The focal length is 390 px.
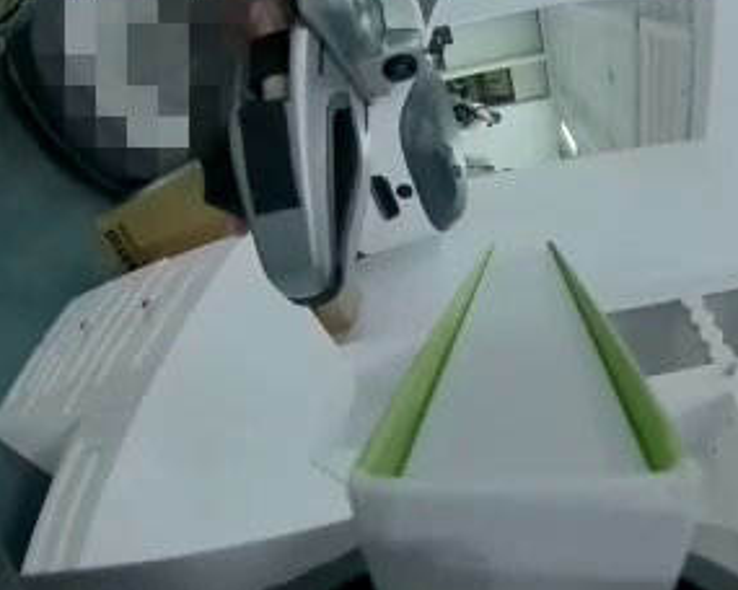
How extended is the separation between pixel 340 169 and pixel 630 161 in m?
1.917

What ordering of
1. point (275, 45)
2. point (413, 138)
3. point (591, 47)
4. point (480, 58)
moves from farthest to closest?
1. point (480, 58)
2. point (591, 47)
3. point (413, 138)
4. point (275, 45)

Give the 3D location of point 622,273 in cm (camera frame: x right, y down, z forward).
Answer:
(77.8, -7.8, 104.3)

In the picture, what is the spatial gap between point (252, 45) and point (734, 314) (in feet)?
2.820

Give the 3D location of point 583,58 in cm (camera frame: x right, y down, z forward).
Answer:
(211.1, -265.7, 344.1)

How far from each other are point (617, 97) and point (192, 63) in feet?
12.500

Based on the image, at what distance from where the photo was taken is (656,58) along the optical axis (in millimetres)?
1872

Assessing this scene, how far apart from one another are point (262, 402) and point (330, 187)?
2.077 ft

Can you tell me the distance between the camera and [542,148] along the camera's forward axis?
4.982m

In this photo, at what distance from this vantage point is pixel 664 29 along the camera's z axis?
65.13 inches

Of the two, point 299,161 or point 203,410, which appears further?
point 203,410

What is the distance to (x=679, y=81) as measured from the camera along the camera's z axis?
5.399ft

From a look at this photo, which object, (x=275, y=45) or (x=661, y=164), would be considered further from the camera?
(x=661, y=164)

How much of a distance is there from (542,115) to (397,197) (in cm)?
489.5

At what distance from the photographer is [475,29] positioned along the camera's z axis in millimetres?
4979

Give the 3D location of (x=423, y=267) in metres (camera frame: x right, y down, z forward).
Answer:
(0.197, -0.102, 1.467)

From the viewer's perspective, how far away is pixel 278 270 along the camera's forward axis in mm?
166

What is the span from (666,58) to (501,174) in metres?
1.404

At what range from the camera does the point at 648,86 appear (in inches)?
83.25

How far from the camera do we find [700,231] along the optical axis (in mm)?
1030

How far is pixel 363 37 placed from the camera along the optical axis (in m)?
0.159

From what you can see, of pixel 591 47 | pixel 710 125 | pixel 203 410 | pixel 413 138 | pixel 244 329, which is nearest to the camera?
pixel 203 410

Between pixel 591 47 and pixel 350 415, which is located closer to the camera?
pixel 350 415
